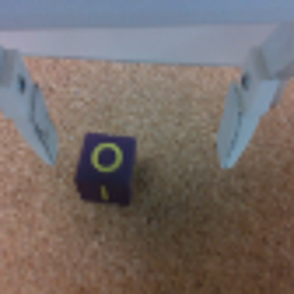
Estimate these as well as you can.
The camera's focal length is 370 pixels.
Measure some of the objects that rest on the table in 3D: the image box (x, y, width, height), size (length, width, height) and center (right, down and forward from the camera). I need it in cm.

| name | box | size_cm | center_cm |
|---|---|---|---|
| purple cube | [74, 133, 62, 73] | [3.7, 3.6, 3.4] | [-2.5, 1.7, 24.9] |

